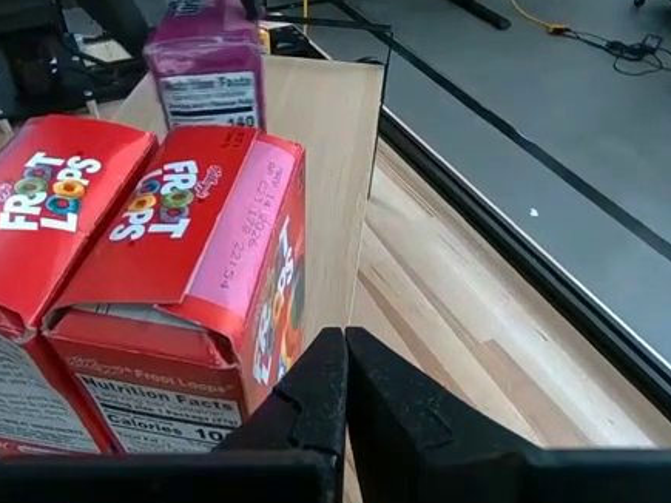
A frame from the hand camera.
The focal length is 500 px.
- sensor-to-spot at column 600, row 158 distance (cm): 219
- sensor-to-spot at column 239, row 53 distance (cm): 19
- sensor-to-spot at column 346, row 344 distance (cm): 9
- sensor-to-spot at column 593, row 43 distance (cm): 300
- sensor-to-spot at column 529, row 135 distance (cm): 230
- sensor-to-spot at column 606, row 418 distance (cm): 39
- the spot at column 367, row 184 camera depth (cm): 33
